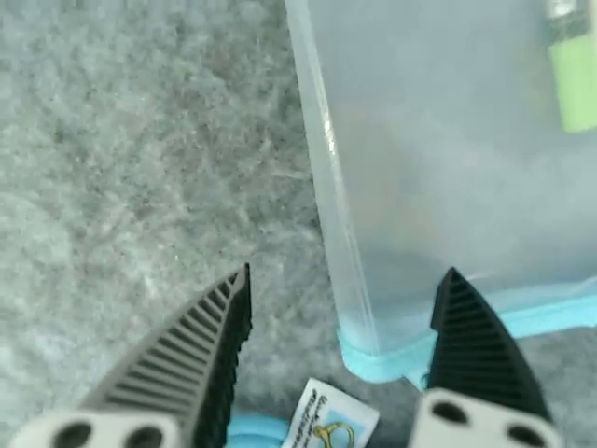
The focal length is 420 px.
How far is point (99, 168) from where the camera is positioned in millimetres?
131

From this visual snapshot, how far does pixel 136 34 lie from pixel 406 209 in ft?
0.308

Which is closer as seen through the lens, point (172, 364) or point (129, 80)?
point (172, 364)

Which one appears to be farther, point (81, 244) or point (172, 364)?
point (81, 244)

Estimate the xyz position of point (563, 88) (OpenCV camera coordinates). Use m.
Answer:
(0.074, -0.038, 0.117)

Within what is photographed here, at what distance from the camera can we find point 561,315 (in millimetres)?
130

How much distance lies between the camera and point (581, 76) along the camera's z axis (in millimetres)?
115

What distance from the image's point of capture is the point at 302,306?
0.440 ft

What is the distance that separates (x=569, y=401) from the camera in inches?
5.29

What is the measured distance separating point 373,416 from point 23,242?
0.129 m

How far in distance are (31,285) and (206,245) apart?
0.206 ft

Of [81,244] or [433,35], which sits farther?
[81,244]

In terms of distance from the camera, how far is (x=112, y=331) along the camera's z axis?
0.469 ft

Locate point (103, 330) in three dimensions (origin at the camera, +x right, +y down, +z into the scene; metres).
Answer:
(-0.066, 0.035, 0.143)

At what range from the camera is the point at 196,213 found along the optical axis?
0.431 feet

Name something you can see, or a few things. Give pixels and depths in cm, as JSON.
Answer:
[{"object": "small white tag", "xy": [326, 421], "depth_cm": 14.4}]

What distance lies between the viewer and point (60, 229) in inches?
5.38

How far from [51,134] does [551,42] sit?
14.7 centimetres
